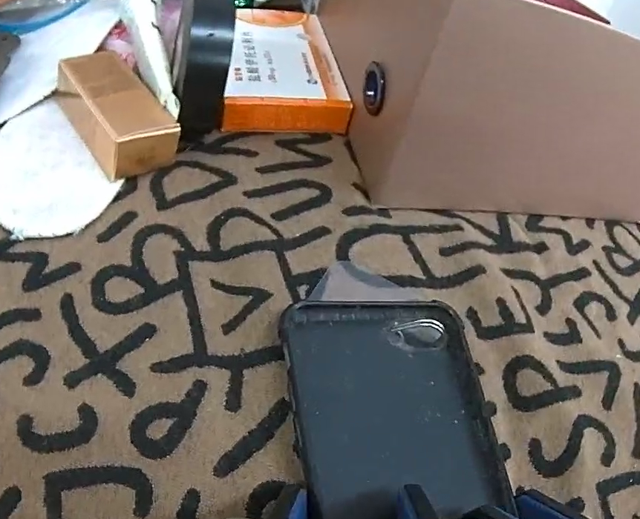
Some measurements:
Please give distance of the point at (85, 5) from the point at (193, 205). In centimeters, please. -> About 17.1 cm apart.
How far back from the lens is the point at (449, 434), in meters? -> That's 0.162 m.
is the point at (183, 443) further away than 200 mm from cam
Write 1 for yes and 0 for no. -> 0
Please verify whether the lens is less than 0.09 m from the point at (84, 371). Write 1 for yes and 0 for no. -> 0
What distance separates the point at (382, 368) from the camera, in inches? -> 6.9 in.
